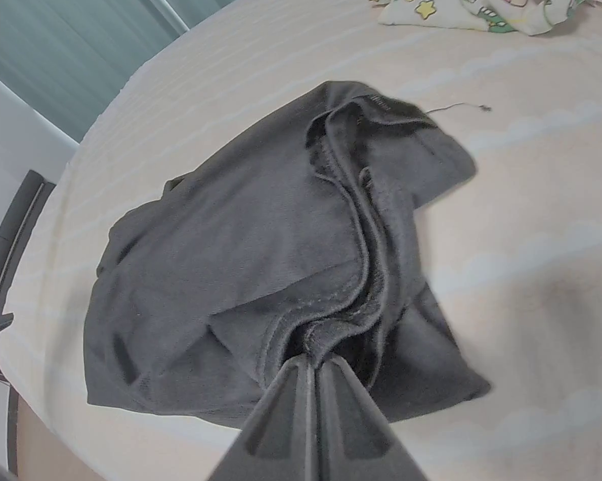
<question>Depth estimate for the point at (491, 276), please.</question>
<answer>The point at (491, 276) sits about 0.107 meters away.</answer>
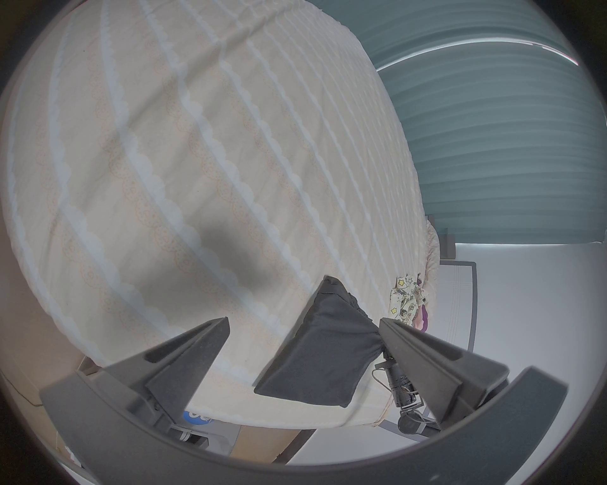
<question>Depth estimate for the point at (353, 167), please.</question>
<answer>The point at (353, 167) sits about 0.333 meters away.</answer>
